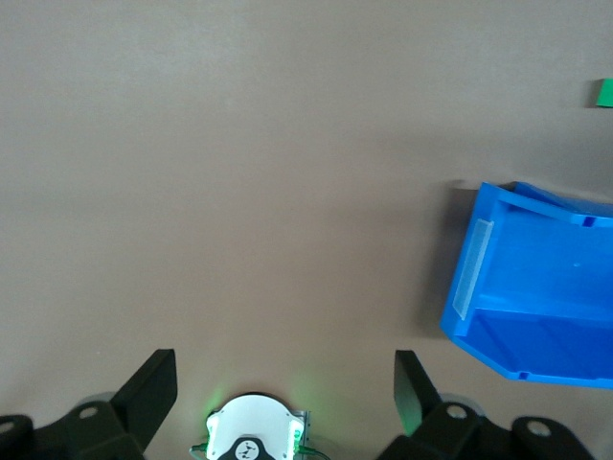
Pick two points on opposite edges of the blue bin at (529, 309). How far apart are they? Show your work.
Actual size ~ 25.8 cm
Edge pixels: (524, 379), (542, 190)
Size in the image = sqrt((542 - 524)**2 + (379 - 190)**2) = 190 px
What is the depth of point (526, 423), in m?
0.099
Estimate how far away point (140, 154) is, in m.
0.535
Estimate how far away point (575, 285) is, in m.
0.604
